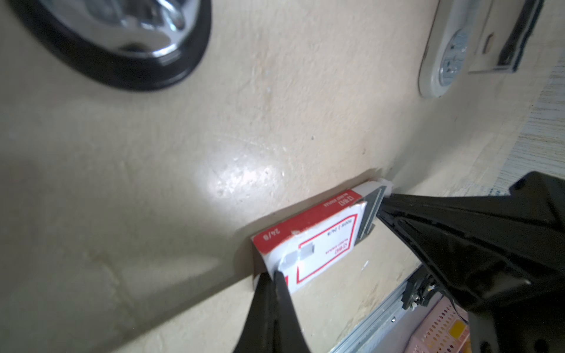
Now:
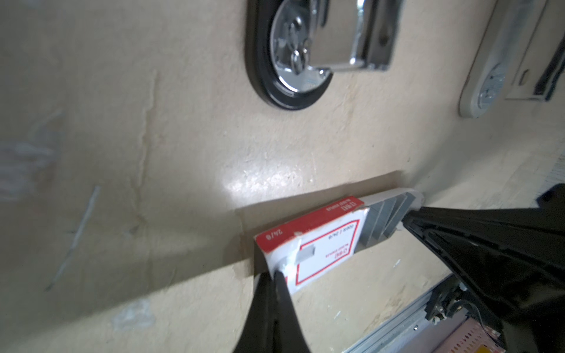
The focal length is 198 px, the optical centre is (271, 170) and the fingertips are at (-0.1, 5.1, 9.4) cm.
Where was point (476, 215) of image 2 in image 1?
[445, 202]
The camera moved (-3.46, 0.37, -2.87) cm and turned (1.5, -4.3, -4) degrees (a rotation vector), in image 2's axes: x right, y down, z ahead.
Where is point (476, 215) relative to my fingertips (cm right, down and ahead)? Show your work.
Match in image 1: (445, 202)
Lens distortion: small
Without the rotation = (445, 202) rotated by (-1.5, 4.3, 4) degrees = (471, 223)
Disparity in y = 223 - 215 = 8 px, too small to triangulate
Depth by eye ~ 13.0 cm
Right of the camera ~ 13.6 cm
Down from the camera ~ 2.8 cm
From the fingertips = (right, down, depth) - fingertips = (13.6, 2.8, 13.0) - (-0.1, 5.1, 9.4) = (13.7, -2.3, 3.6) cm
Would the fingertips close on that exact spot? no
